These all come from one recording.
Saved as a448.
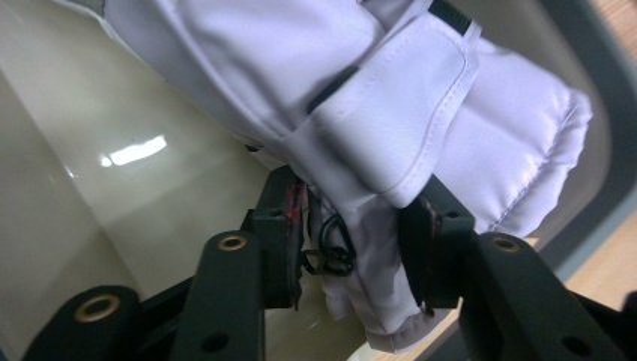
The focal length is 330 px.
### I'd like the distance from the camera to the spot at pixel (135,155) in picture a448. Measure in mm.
146 millimeters

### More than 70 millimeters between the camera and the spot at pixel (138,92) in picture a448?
yes

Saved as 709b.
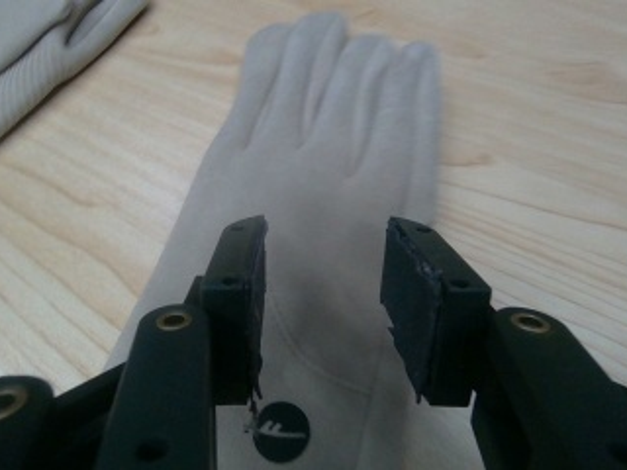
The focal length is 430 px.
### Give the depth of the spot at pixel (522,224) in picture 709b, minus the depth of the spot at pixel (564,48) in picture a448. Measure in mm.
31 millimeters

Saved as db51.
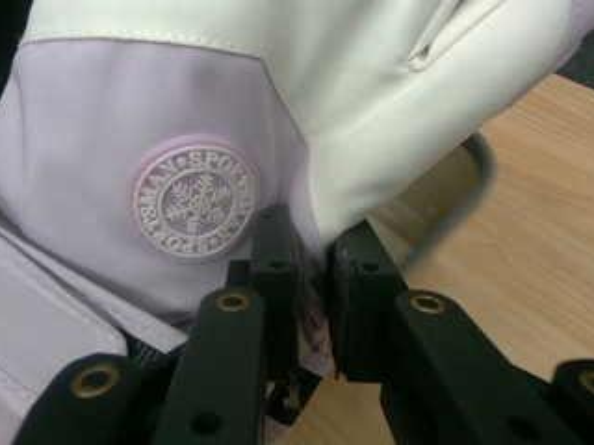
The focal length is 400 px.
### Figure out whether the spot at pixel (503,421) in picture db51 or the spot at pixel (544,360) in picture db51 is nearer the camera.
the spot at pixel (503,421) in picture db51

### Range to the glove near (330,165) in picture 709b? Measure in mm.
161 millimeters

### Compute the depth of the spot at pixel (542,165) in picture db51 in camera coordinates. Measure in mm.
319 millimeters

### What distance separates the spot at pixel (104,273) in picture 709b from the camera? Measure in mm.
141 millimeters

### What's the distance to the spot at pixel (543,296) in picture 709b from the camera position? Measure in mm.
141 millimeters

